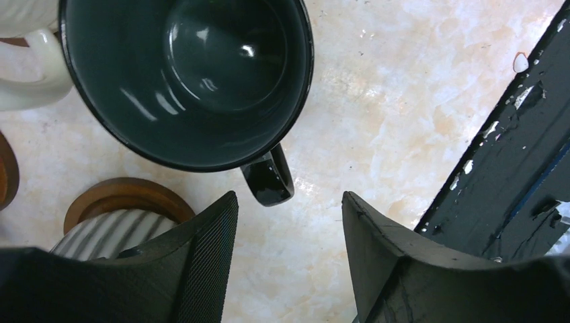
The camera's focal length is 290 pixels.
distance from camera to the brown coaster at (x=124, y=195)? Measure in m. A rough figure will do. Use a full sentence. Looking through the camera, the brown coaster at (x=124, y=195) is about 0.22 m away.
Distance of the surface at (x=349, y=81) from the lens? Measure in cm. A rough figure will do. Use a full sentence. The surface at (x=349, y=81) sits 20 cm from the camera.
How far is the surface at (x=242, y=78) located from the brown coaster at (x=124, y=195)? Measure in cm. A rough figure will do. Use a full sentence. In the real scene, the surface at (x=242, y=78) and the brown coaster at (x=124, y=195) are separated by 13 cm, point to point.
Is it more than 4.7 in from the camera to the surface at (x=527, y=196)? Yes
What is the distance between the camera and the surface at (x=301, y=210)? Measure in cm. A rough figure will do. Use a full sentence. The distance between the lens and the surface at (x=301, y=210) is 24 cm.
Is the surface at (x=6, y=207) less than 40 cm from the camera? Yes
